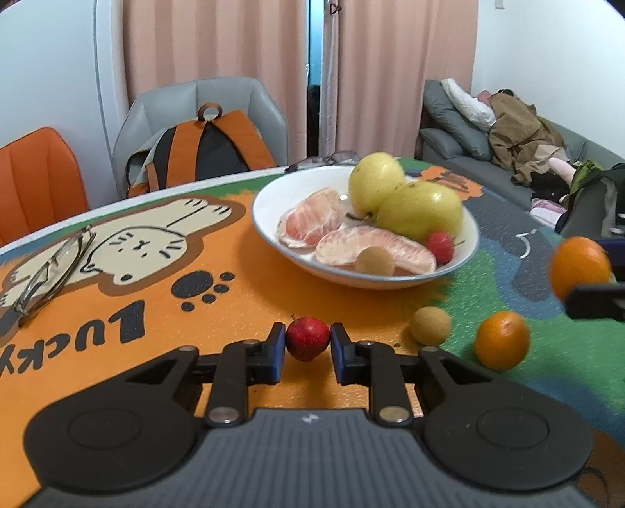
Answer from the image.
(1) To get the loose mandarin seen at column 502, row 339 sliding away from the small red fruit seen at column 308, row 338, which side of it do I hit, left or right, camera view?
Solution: left
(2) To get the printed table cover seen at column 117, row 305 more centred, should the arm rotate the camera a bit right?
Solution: no
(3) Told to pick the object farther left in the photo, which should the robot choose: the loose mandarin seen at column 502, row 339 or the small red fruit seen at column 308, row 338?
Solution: the small red fruit
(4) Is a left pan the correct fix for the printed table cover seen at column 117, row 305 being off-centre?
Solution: yes
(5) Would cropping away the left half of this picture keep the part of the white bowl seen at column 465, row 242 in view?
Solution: yes
